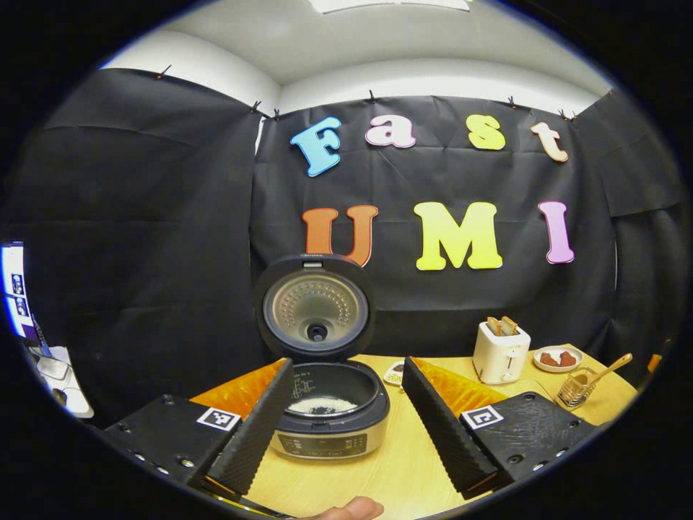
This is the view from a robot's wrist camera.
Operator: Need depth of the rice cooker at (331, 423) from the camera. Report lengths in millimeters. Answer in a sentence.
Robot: The camera is 224 millimeters from the rice cooker at (331, 423).
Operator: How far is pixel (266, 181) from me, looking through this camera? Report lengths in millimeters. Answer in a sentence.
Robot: I'd say 1029 millimeters.
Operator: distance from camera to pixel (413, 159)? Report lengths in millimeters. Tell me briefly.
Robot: Estimated at 851 millimeters.
